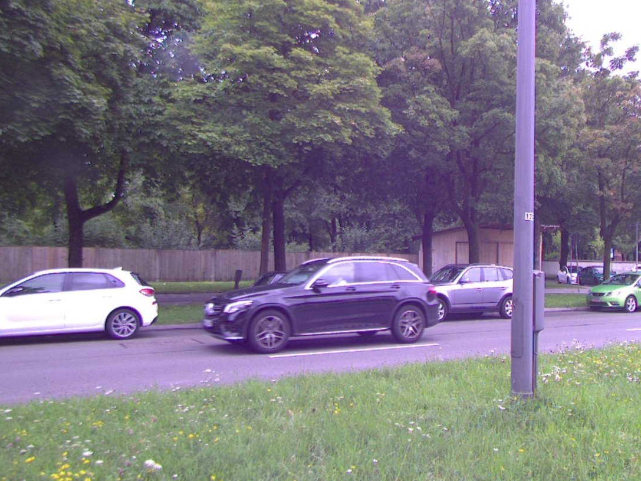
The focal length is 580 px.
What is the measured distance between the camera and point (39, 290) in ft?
39.8

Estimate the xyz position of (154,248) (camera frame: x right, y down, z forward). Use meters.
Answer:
(-9.22, 0.44, 34.02)

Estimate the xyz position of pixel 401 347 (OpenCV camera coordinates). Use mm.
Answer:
(1428, 1787, 9989)

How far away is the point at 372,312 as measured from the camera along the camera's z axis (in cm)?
1094

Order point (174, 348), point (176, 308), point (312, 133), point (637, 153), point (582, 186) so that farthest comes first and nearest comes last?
point (582, 186), point (637, 153), point (176, 308), point (312, 133), point (174, 348)

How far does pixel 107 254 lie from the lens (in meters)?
32.9

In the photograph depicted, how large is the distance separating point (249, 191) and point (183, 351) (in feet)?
61.4

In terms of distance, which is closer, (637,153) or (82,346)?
(82,346)

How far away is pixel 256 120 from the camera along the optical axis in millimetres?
15413

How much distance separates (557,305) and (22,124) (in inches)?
690

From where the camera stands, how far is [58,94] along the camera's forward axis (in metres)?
12.2

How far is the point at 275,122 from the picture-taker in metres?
15.5

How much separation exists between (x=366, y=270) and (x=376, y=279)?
0.36 m

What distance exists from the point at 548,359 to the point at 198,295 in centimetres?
1545

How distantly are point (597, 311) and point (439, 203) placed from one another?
461 inches

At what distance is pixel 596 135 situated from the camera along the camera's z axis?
73.7 ft

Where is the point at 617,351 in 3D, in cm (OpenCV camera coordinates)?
(373, 134, 690)

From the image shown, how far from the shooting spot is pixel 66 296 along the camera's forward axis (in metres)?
12.3

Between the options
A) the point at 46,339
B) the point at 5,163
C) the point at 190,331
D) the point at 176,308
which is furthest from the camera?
the point at 5,163

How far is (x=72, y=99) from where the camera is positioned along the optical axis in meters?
12.4

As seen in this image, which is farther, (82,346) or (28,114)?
(28,114)

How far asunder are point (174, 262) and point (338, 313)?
25424 millimetres

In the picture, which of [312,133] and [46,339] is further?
[312,133]
